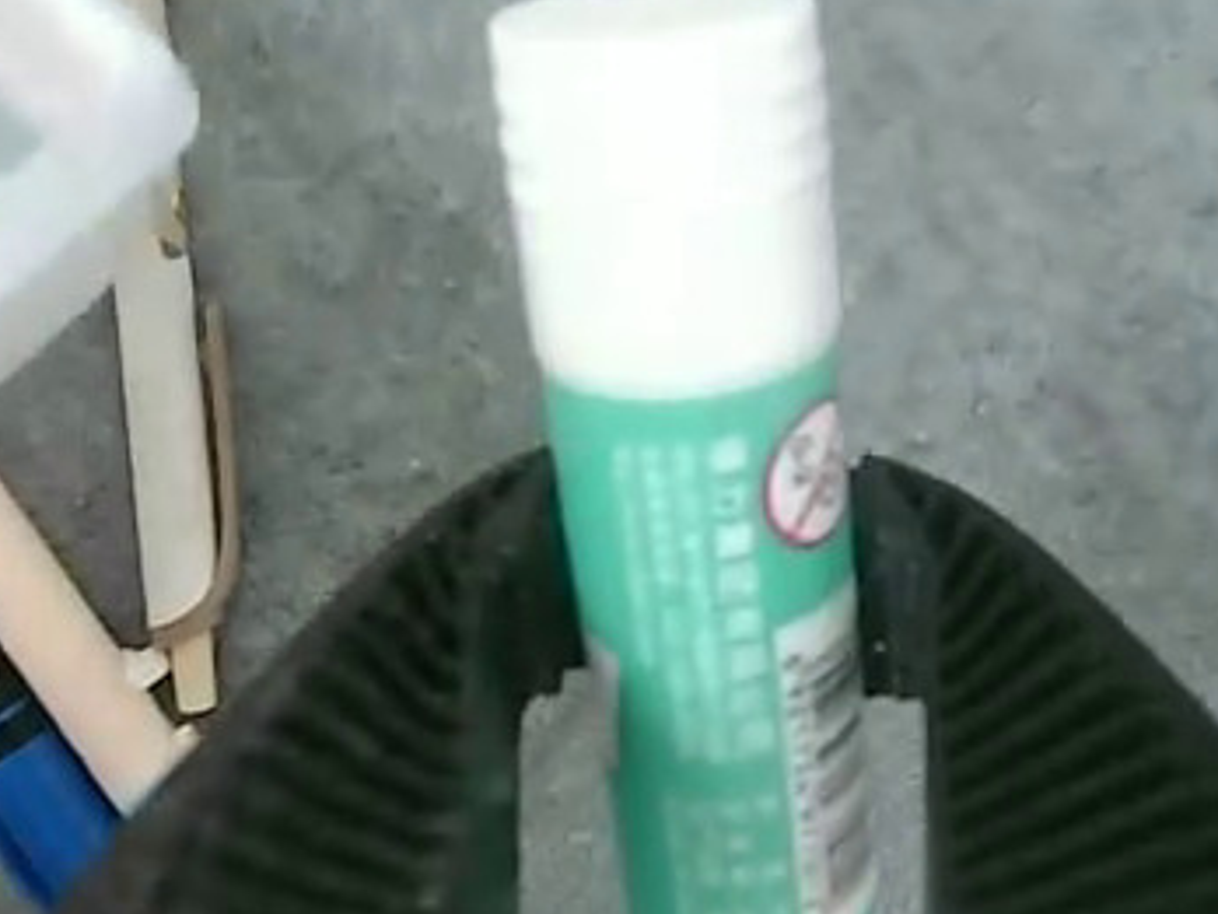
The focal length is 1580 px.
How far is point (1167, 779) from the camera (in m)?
0.095
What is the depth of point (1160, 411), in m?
0.271
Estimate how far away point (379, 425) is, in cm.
24.1
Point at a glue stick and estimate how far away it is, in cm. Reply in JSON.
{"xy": [673, 250], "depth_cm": 11.0}
